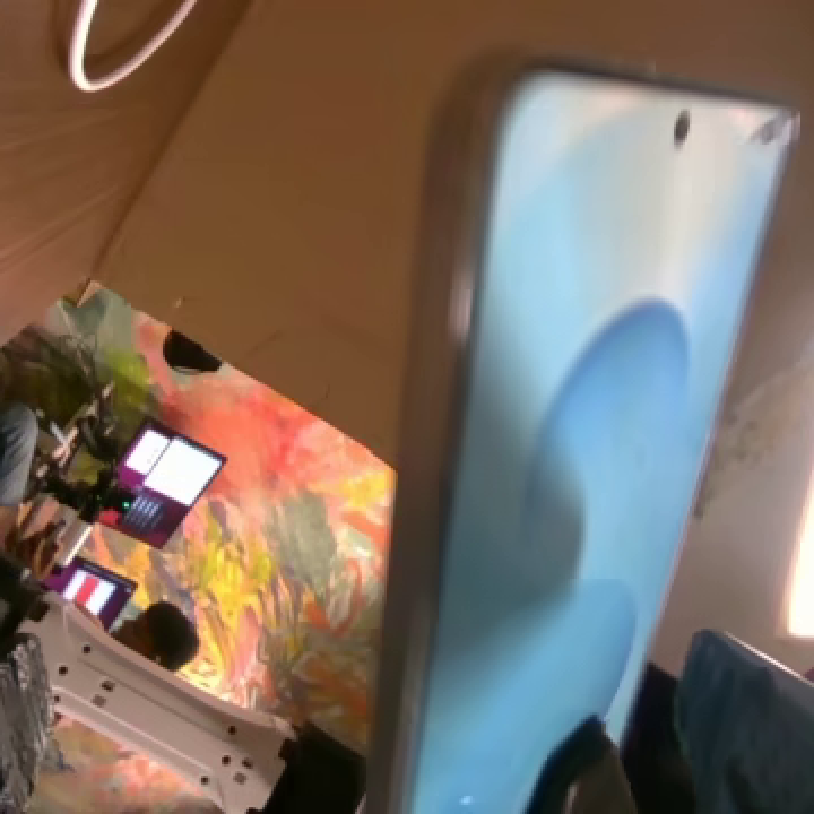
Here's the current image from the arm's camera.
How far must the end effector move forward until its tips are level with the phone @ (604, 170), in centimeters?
1.2cm.
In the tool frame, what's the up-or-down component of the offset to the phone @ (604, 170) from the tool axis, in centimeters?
Up: 6.1cm.
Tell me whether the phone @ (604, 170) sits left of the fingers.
No.
